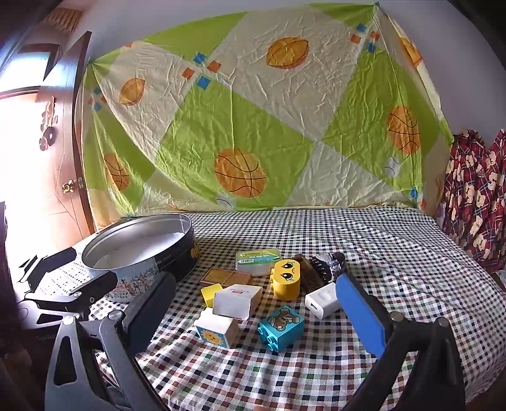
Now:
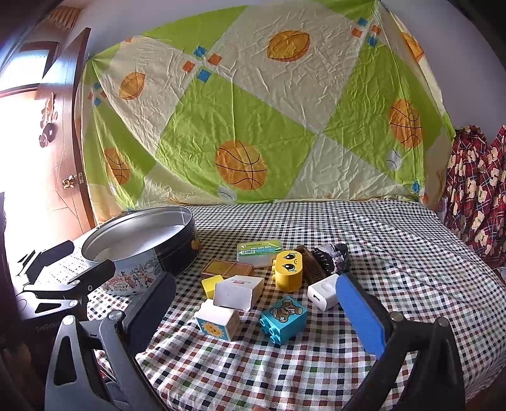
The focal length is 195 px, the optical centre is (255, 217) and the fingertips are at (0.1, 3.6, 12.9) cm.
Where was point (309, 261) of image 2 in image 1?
[306, 270]
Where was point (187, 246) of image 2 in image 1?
[186, 254]
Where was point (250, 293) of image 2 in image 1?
[248, 303]
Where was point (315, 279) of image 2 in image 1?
[313, 288]
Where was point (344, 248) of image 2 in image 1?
[341, 256]
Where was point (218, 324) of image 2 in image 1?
[217, 332]
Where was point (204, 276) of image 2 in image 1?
[203, 284]
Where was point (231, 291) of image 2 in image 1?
[230, 300]
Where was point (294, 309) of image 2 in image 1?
[291, 318]
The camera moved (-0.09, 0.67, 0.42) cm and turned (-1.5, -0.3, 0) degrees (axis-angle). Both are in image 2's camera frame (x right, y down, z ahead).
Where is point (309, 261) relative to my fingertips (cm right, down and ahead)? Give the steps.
Same point in image 1: (306, 270)
Lens distortion: small
With the camera's turn undone = (306, 270) rotated by (1.5, 0.3, 0) degrees = (307, 265)
Parallax in y = 265 - 261 = 4 px, too small to triangulate
Depth by eye: about 28.9 cm
Right of the camera: about 8.3 cm
Down from the camera: about 6.8 cm
Offset = (right, down, depth) - fingertips = (8.3, 6.8, 28.9) - (0.1, 3.6, 12.9) = (8.2, 3.2, 16.0) cm
Between the fingers? no
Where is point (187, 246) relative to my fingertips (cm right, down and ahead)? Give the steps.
Same point in image 1: (186, 254)
Lens distortion: small
With the camera's turn undone = (186, 254) rotated by (1.5, 0.3, 0) degrees = (187, 249)
Parallax in y = 249 - 246 = 3 px, too small to triangulate
Depth by eye: about 32.2 cm
Right of the camera: about -11.9 cm
Down from the camera: about 4.9 cm
Offset = (right, down, depth) - fingertips = (-11.9, 4.9, 32.2) - (0.1, 3.6, 12.9) = (-12.0, 1.3, 19.3) cm
Between the fingers? no
